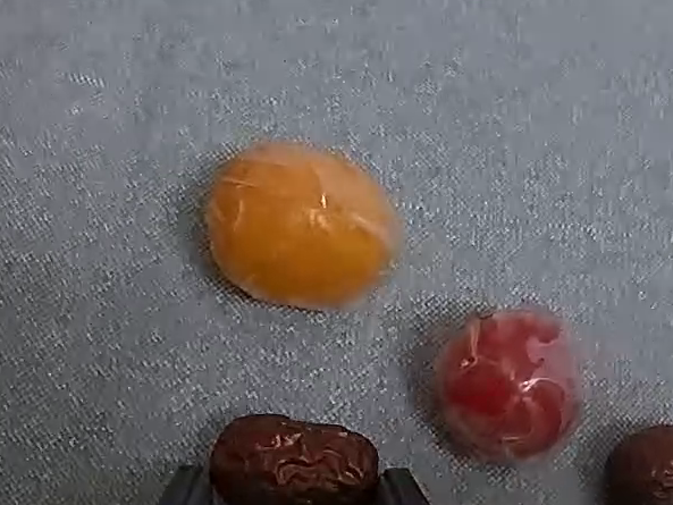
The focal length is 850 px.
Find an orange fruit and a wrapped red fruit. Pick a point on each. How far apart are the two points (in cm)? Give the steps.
Orange fruit: at (300, 240), depth ~ 17.5 cm
Wrapped red fruit: at (507, 386), depth ~ 16.6 cm
Gap in the image plane ~ 5.1 cm
Depth gap = 17.5 - 16.6 = 0.9 cm
Total distance = sqrt(gap in the image plane**2 + depth gap**2) = sqrt(5.1**2 + 0.9**2) = 5.2 cm
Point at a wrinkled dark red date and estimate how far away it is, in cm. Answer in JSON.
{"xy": [293, 469], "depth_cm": 15.1}
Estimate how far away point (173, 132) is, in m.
0.210
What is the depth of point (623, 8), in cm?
24.5
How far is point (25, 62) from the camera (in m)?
0.215
